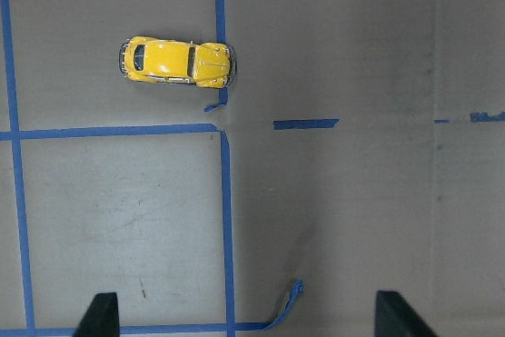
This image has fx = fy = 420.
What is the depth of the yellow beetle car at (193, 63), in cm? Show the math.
Real size ≈ 12.9 cm
Edges: (119, 56), (235, 67)
Size in pixels = √((235 - 119)² + (67 - 56)²) = 117 px
Distance from the camera = focal length · real size / size in pixels = 420 · 12.9 / 117 = 46.3 cm
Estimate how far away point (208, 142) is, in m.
0.49
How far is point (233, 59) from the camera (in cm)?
47.2
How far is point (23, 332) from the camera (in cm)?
50.9
